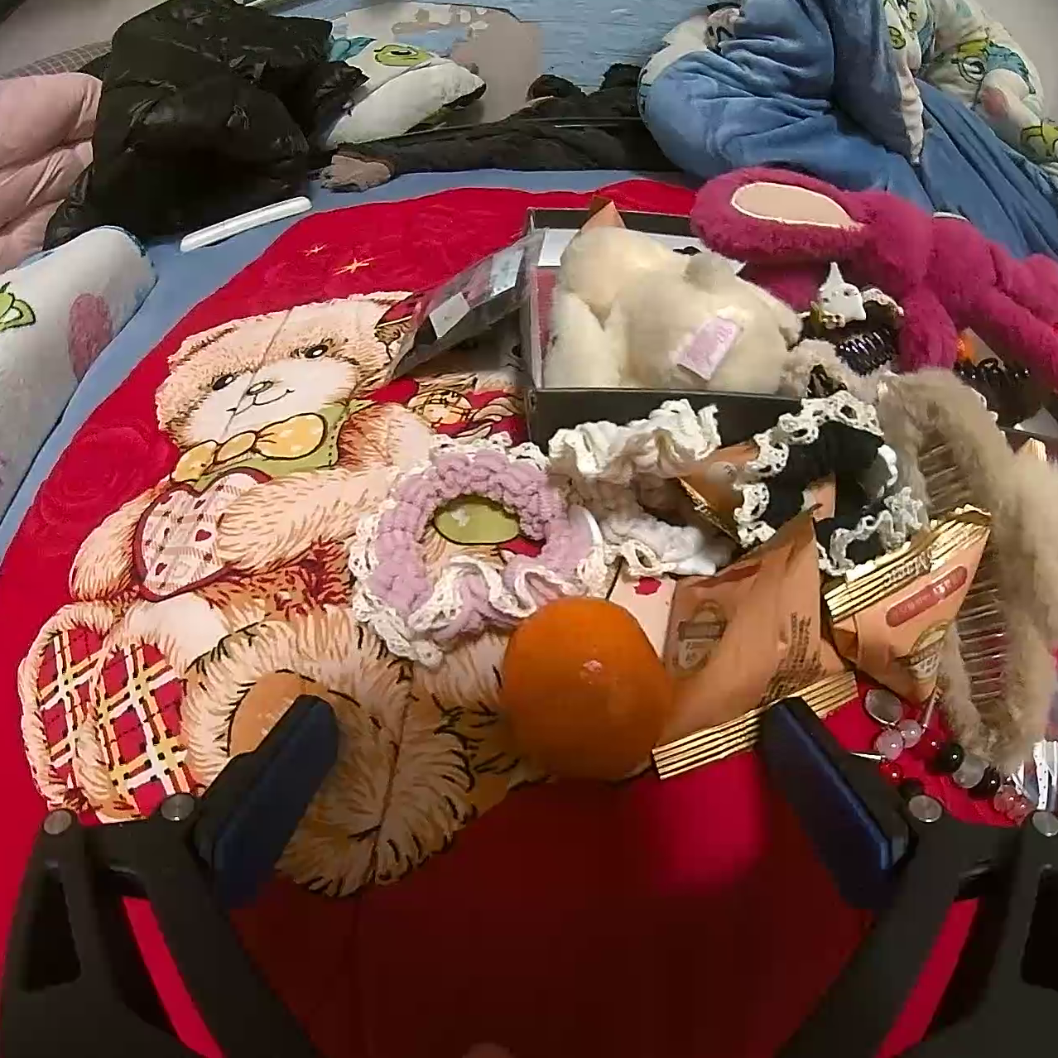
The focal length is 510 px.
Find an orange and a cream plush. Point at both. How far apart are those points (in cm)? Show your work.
Orange: pixel (586, 686), depth ≈ 9.0 cm
Cream plush: pixel (665, 329), depth ≈ 13.5 cm
Difference in the image plane ≈ 9.3 cm
Depth difference = 13.5 − 9.0 = 4.5 cm
Distance = √(difference in the image plane² + depth difference²) = √(9.3² + 4.5²) = 10.3 cm
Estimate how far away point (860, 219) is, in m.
0.164
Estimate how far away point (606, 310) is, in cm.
16.0
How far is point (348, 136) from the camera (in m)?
0.567
